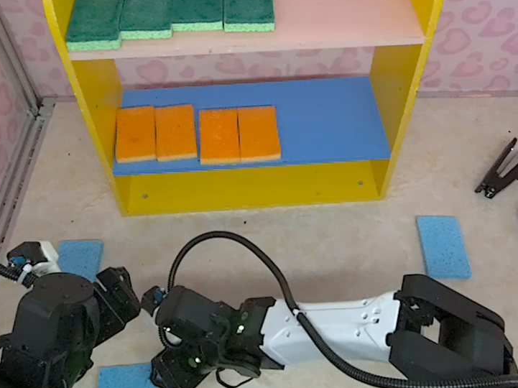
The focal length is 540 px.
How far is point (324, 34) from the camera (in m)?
0.747
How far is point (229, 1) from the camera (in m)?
0.764
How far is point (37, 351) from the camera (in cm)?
48.9
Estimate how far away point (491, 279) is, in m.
0.955
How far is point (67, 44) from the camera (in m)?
0.715
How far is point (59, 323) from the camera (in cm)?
50.4
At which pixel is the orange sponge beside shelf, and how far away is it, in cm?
(259, 137), 95.0 cm
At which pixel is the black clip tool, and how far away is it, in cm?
(495, 181), 105.0 cm
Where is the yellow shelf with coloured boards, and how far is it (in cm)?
(299, 78), 121.8 cm
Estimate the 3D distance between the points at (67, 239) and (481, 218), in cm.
78.4
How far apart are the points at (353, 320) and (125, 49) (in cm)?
45.6
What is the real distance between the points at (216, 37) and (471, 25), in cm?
63.5
